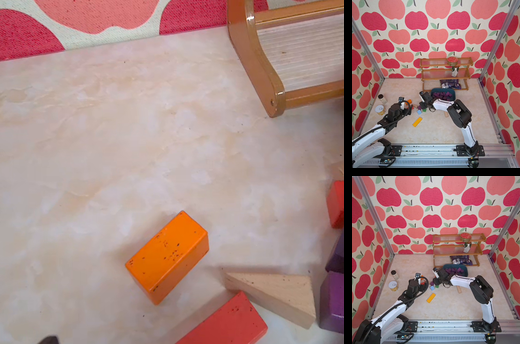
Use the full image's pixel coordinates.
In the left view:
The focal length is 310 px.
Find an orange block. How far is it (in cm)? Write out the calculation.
Pixel: (168, 256)
Endpoints: (140, 285), (200, 225)
Size in the image = sqrt((200 - 140)^2 + (285 - 225)^2) = 85 px
True size ≈ 5.9 cm
Depth = focal length * true size / size in the image = 310 * 5.9 / 85 = 21.5 cm
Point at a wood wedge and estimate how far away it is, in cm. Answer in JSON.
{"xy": [276, 298], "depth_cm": 20.7}
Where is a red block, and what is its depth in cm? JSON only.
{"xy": [217, 339], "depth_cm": 20.5}
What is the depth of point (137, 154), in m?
0.33
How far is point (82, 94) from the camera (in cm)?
39.2
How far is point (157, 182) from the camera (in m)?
0.30
